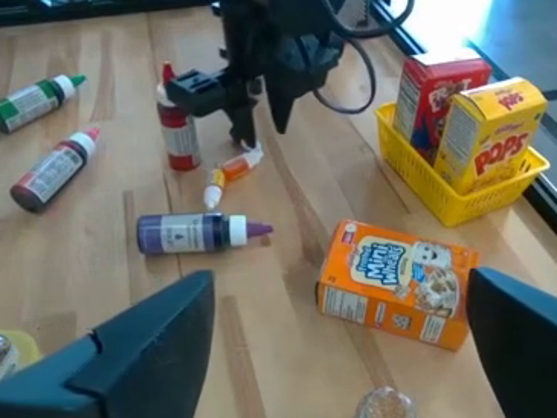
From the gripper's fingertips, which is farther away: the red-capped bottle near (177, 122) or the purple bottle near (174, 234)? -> The red-capped bottle
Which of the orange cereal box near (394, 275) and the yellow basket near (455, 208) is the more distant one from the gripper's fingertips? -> The yellow basket
